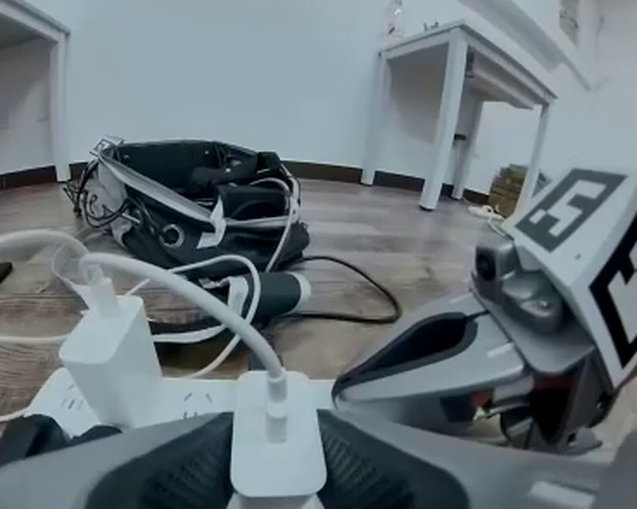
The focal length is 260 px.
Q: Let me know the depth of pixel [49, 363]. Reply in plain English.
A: Approximately 147 millimetres.
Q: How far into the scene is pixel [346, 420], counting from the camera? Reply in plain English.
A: About 79 millimetres from the camera.
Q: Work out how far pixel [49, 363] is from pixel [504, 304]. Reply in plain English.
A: Estimated: 353 millimetres.
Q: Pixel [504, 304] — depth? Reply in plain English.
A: I'd estimate 133 millimetres.
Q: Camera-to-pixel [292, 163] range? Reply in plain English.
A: Somewhere near 1379 millimetres.
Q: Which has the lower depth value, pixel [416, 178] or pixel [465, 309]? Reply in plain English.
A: Pixel [465, 309] is closest.
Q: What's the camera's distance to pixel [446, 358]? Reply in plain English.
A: I'd say 127 millimetres.
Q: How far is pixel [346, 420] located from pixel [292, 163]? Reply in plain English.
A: They're about 1419 millimetres apart.
